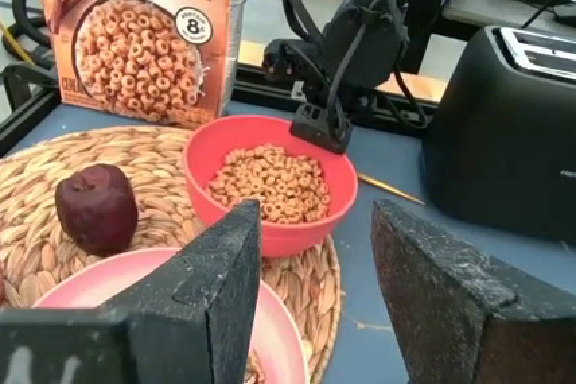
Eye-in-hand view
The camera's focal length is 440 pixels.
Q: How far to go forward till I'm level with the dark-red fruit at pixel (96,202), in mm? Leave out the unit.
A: 193
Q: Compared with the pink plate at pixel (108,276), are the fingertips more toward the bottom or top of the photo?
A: top
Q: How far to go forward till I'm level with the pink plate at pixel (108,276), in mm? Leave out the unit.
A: 176
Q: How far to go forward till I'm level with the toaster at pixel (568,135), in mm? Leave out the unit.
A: 257
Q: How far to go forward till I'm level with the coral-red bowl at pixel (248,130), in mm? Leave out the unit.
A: 310
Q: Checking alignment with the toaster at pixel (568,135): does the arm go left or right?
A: right
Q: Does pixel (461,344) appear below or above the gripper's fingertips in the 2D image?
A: below
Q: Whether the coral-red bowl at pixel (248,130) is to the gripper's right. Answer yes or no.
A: no
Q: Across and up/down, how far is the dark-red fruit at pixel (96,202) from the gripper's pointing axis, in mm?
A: left: 151; down: 95
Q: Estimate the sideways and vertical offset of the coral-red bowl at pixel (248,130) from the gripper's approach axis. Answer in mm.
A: left: 46; down: 76
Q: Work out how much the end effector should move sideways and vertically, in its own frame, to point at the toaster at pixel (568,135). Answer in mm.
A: right: 235; down: 64
